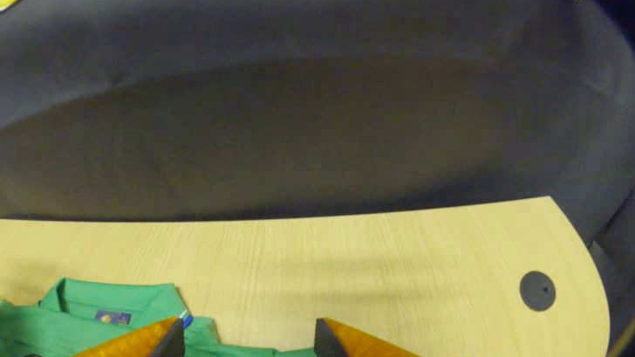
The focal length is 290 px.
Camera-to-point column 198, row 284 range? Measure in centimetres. 21cm.
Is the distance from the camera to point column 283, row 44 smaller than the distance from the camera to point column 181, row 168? Yes.
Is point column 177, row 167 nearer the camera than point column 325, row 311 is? No.
